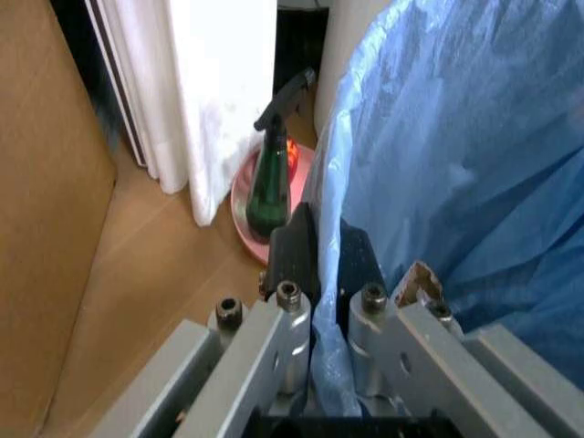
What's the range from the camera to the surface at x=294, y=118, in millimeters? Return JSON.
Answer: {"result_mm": 662}
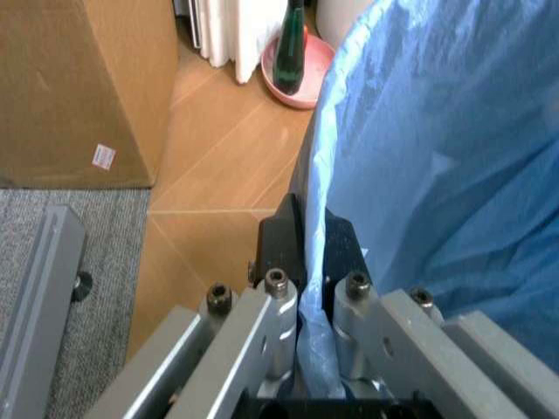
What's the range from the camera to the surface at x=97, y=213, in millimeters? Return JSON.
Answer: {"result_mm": 540}
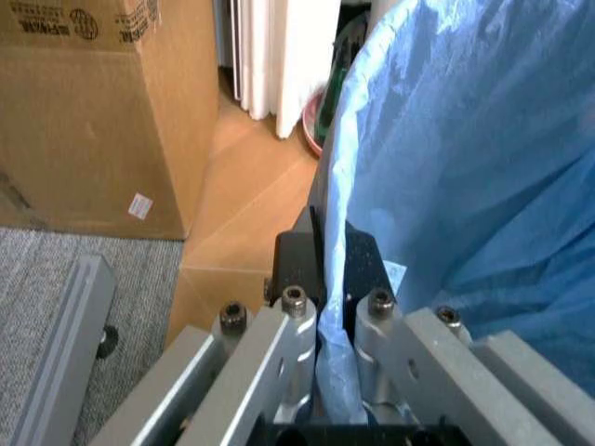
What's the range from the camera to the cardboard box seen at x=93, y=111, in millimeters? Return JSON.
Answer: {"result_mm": 395}
